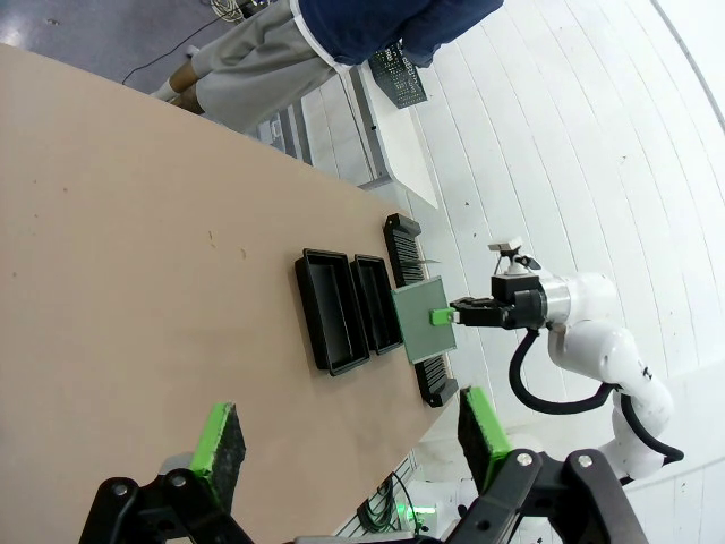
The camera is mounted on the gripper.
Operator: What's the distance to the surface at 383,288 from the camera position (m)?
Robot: 0.842 metres.
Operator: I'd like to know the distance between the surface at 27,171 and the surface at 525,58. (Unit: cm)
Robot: 238.6 centimetres.
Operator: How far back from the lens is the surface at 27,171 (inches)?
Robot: 10.0 inches.
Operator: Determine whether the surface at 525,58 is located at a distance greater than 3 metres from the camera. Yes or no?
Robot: No.
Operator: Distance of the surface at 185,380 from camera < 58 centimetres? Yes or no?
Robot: Yes.
